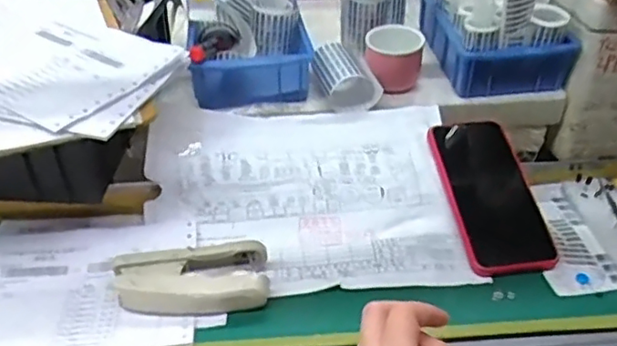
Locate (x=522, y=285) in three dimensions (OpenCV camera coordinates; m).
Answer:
(0.178, 0.094, 0.511)

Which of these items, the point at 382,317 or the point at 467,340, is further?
the point at 467,340

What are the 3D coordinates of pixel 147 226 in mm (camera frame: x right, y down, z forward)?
(-143, 47, 551)

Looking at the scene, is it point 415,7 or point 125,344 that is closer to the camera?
point 125,344

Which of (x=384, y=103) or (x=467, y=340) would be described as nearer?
(x=467, y=340)

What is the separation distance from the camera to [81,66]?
53.4 centimetres

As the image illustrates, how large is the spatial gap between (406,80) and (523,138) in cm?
15.5

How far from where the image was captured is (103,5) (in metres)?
0.648

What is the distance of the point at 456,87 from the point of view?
2.218 ft

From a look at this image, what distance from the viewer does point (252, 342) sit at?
45.5cm

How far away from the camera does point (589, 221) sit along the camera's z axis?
0.570 m

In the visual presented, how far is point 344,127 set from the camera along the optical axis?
2.024 feet

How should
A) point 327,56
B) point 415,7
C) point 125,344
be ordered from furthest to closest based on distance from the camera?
point 415,7 > point 327,56 > point 125,344

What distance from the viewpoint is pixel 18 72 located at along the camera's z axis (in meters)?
0.529

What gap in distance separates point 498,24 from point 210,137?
31.4 centimetres

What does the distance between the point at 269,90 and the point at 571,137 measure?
0.352m

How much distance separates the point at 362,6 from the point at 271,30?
11.0cm

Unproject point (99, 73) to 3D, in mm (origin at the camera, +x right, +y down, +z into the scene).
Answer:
(-176, -85, 524)

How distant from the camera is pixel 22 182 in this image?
0.525 metres

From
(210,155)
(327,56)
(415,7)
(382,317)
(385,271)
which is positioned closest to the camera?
(382,317)

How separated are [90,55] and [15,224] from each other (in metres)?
0.164

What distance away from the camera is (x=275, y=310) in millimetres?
488

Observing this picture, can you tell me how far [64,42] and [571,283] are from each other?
19.42 inches
